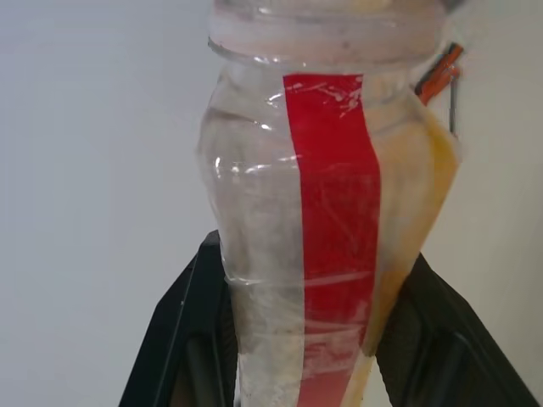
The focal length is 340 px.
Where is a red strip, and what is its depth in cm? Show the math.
Position in the image: (349, 235)
Opposite edges: (303, 241), (377, 238)
Size in the image = √((377 - 303)² + (241 - 238)²) = 74 px
Actual size ≈ 1.3 cm
Depth = focal length × actual size / size in the image = 340 × 1.3 / 74 = 6.0 cm
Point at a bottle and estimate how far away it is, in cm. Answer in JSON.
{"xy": [308, 246], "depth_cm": 6.0}
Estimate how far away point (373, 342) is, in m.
0.07
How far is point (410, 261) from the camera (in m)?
0.07
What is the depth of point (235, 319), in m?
0.07
